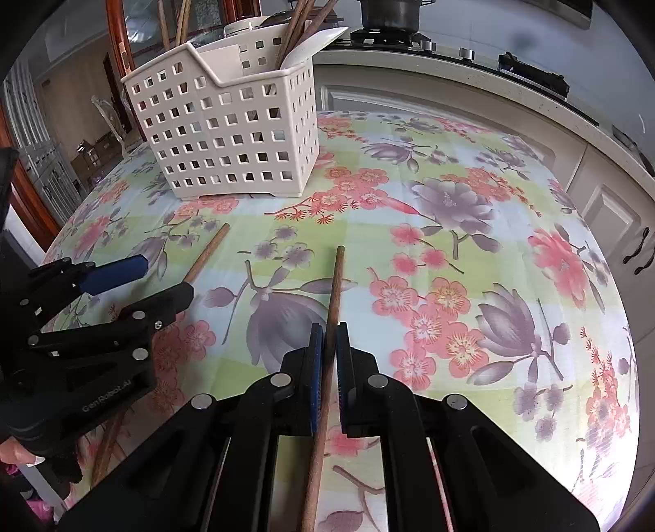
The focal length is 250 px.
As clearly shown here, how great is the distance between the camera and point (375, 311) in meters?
0.14

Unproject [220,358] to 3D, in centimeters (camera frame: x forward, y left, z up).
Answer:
(12.8, 6.1, -5.0)

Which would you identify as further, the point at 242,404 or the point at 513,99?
the point at 513,99

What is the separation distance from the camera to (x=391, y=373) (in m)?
0.12

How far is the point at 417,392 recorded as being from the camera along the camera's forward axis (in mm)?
111

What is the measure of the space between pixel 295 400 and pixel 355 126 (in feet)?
1.11

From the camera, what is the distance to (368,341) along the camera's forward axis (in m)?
0.13

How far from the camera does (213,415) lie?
6.0cm

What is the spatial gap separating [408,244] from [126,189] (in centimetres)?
39.3

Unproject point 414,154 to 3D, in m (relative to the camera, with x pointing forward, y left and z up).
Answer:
(0.250, -0.095, 0.129)

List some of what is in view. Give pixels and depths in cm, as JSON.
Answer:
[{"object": "perforated caddy", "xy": [228, 126], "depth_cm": 15.5}, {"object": "floral table", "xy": [470, 213], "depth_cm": 18.7}]

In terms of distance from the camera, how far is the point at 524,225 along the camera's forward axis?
177mm

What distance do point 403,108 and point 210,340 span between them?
2.020 feet

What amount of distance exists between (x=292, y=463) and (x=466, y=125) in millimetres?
474

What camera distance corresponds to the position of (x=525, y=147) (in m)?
0.29

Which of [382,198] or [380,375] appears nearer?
[380,375]

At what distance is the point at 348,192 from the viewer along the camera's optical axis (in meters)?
0.21

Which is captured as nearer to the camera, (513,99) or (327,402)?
(327,402)
